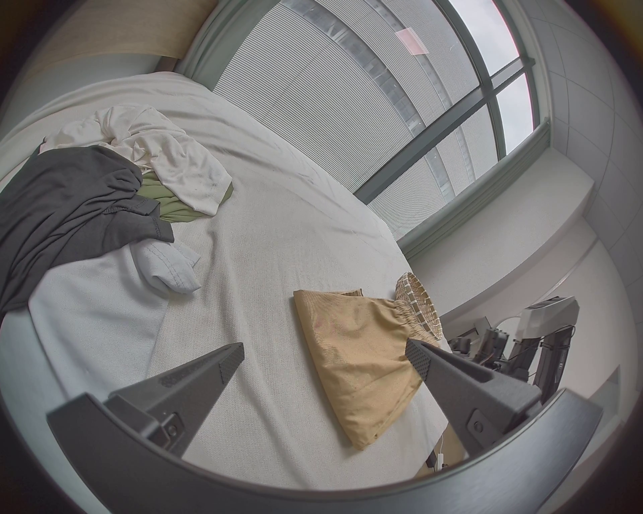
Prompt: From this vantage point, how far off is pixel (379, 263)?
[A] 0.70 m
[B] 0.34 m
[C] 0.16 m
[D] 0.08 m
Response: A

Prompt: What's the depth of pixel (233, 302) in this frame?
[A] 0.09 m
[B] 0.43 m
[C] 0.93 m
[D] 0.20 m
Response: D

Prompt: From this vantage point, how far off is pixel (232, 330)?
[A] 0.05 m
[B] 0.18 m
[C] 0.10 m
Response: B

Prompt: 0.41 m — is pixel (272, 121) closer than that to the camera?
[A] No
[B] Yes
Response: A

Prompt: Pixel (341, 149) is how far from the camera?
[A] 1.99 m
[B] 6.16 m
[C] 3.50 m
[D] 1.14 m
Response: D

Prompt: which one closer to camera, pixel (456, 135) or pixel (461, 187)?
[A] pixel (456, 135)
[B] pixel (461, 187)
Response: A

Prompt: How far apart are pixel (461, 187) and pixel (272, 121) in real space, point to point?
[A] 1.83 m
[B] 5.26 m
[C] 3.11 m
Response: A

